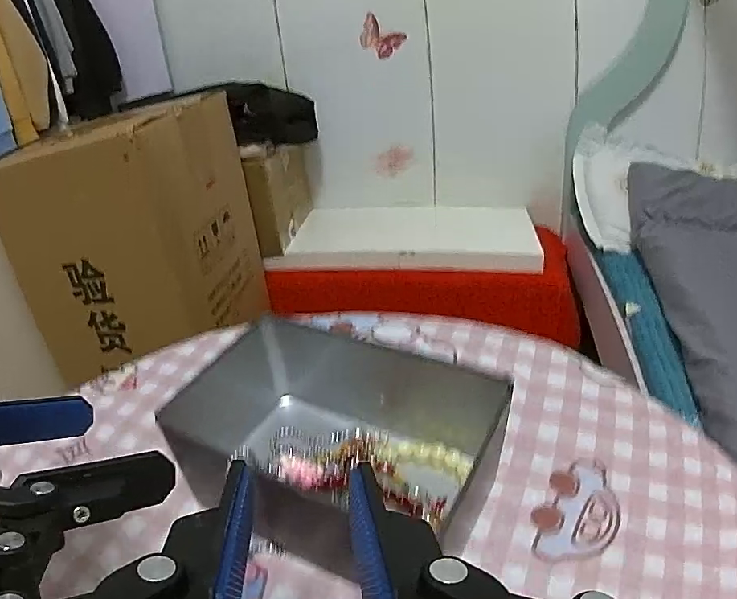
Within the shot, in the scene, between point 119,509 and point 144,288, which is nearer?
point 119,509

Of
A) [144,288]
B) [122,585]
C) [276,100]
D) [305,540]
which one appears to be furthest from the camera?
[276,100]

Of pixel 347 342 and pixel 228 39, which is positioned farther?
pixel 228 39

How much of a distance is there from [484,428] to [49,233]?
87.4 centimetres

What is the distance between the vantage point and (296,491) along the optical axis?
0.17 meters

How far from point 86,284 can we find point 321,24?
0.88 metres

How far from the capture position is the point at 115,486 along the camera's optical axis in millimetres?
125

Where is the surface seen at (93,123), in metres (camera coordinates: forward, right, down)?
(0.892, -0.562, -0.391)

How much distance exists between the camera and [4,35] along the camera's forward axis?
780 millimetres

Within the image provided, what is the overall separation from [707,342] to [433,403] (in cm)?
65.7

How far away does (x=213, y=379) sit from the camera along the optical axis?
244 mm

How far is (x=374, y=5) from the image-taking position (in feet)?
3.72

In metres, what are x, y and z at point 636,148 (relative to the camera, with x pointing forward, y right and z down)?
(1.168, 0.733, -0.420)

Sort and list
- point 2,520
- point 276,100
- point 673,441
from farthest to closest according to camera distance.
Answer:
point 276,100 → point 673,441 → point 2,520

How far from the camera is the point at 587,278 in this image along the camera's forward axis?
110.1 cm

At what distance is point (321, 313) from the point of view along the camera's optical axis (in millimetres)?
1216

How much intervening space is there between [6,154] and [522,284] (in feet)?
3.96

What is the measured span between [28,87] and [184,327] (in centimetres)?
70.1

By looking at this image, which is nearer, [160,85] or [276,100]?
[276,100]

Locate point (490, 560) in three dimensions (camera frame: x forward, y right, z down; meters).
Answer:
(0.206, 0.061, 0.120)

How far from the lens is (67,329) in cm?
92.6

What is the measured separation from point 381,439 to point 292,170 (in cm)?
109.8

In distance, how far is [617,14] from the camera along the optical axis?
3.351 feet
